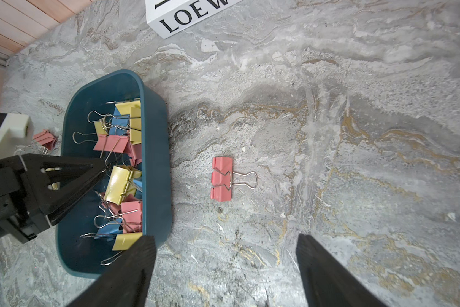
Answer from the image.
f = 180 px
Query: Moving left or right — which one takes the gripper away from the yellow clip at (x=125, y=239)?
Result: Right.
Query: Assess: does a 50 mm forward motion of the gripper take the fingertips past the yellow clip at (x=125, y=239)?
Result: No.
